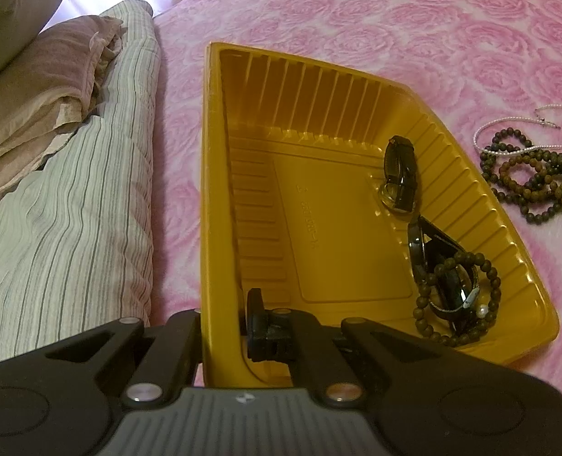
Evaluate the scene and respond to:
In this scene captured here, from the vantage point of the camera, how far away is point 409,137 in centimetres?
29.1

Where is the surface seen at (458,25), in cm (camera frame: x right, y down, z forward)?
(28.2, -30.1, 40.1)

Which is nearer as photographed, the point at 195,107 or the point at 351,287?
the point at 351,287

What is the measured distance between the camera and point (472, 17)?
1.312 feet

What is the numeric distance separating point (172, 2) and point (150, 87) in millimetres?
1347

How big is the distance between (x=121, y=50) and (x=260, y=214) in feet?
2.024

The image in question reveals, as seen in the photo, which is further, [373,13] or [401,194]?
[373,13]

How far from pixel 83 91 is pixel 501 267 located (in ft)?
1.711

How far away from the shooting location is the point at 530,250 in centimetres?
21.5

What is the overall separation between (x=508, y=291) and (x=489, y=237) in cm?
4.1

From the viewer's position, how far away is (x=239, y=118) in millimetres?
281

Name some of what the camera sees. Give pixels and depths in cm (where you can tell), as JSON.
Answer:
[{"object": "pink bed", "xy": [459, 38], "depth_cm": 38.4}, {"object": "bead bracelet", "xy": [459, 302]}]

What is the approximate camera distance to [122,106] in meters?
0.422

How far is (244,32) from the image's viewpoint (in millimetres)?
624

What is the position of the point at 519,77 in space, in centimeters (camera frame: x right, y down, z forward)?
(29.5, -17.4, 30.6)

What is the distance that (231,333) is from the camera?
104 mm

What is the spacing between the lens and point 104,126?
380 millimetres

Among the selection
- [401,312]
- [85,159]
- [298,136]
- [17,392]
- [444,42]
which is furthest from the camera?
[444,42]
